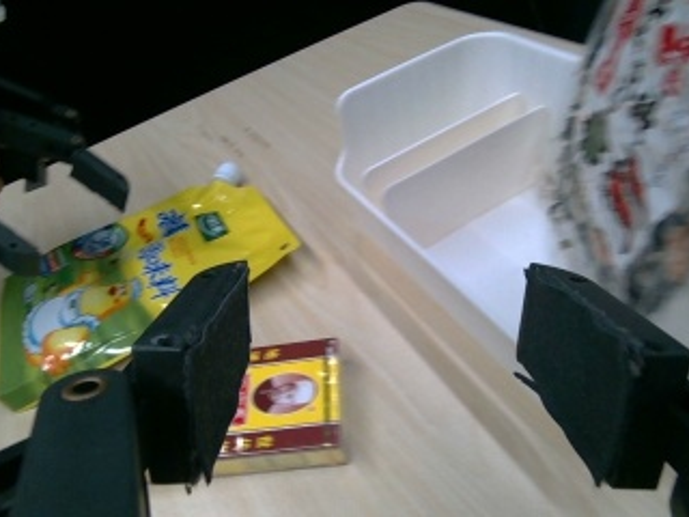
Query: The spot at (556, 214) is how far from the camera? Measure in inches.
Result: 10.8 inches
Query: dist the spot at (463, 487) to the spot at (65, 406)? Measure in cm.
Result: 19.3 centimeters
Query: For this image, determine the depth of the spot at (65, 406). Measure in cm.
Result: 6.0 centimeters
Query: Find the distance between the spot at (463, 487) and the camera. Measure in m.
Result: 0.210 meters
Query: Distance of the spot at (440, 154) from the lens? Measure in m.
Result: 0.295 meters
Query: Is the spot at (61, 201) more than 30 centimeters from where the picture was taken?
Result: Yes
